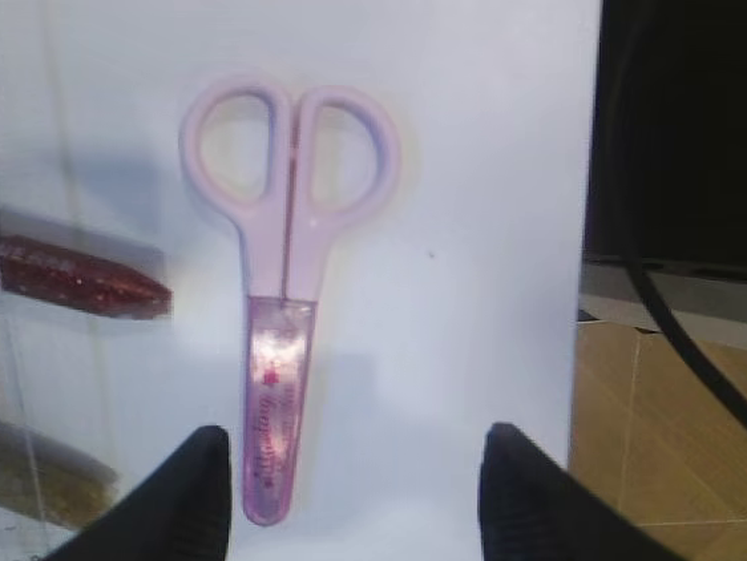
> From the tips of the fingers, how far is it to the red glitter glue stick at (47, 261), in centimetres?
I'd put it at 9.2 cm.
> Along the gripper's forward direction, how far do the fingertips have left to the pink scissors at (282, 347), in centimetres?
About 5.5 cm along the axis.
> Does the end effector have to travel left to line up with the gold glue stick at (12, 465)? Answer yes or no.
yes
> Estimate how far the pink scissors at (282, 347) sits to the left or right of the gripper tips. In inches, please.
Maybe 0.8 in left.
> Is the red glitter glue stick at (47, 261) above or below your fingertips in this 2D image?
The red glitter glue stick at (47, 261) appears above the fingertips in the 2D image.
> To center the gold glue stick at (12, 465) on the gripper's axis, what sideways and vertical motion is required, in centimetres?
Move 9.0 cm left and 3.1 cm down.
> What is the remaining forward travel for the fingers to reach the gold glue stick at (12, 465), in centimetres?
Approx. 4.5 cm.
